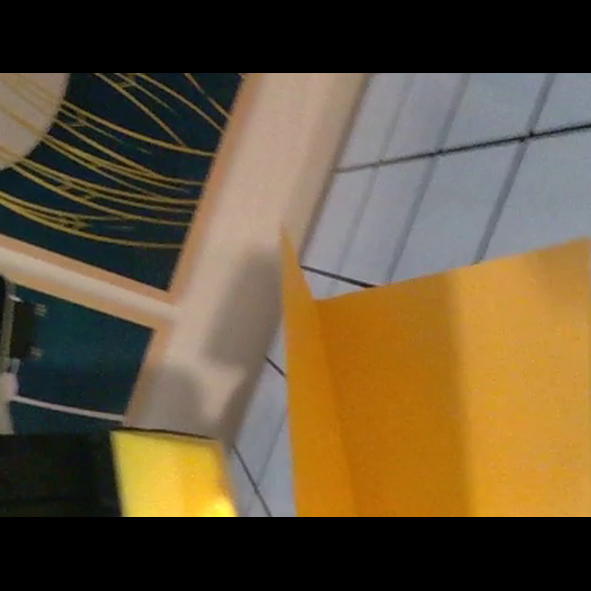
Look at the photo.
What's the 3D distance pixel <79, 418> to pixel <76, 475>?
472 millimeters

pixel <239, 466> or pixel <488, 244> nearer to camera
pixel <488, 244>

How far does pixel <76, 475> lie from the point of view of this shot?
226 millimeters

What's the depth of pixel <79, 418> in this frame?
666 millimeters

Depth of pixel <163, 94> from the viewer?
655 millimeters

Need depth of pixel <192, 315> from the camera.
688 millimeters

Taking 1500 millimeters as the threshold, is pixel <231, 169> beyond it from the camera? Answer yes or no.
no

